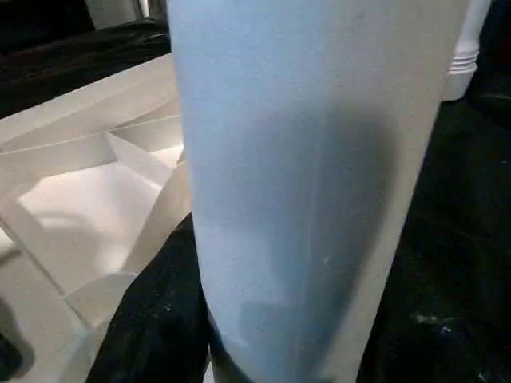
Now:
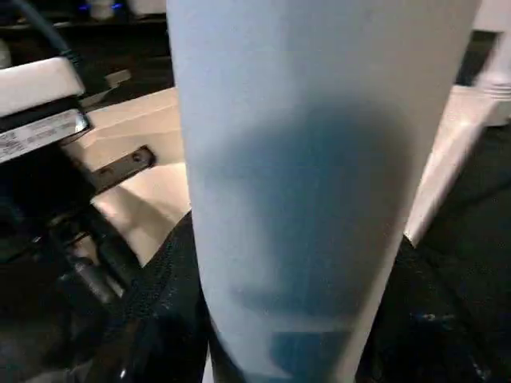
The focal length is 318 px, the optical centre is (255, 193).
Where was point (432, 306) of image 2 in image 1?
on the gripper
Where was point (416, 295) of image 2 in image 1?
on the gripper
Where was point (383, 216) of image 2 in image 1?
on the gripper
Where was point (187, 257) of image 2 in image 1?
on the gripper
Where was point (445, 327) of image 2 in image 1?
on the gripper
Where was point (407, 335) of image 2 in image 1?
on the gripper
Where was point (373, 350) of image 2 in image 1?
on the gripper
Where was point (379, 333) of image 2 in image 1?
on the gripper
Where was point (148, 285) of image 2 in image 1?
on the gripper
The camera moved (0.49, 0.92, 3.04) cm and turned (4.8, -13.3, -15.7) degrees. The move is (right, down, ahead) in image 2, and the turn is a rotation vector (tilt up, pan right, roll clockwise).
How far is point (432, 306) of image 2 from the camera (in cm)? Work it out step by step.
In image 1: it moves with the camera, so can't triangulate
Depth by eye ≈ 6.2 cm
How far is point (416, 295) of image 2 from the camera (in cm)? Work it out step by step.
In image 1: it moves with the camera, so can't triangulate
Depth by eye ≈ 6.5 cm
